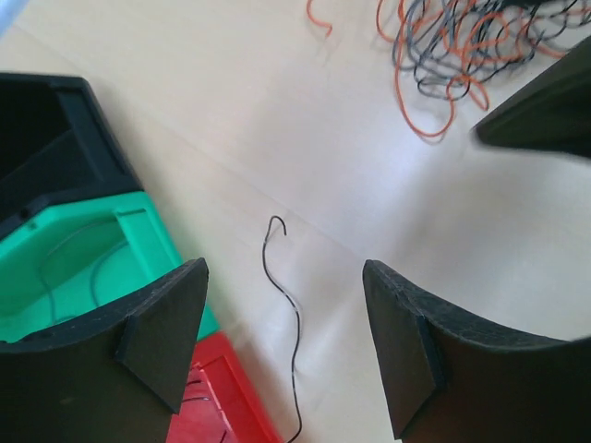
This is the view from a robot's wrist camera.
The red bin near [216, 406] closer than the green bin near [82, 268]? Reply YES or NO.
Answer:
YES
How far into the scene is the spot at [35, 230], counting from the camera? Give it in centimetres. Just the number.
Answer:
22.6
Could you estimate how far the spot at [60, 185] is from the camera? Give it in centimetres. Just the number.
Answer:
31.7
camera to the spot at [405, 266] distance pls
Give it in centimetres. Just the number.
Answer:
26.1
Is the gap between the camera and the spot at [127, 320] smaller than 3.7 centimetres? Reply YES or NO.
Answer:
NO
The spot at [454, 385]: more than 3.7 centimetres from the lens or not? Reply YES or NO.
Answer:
YES
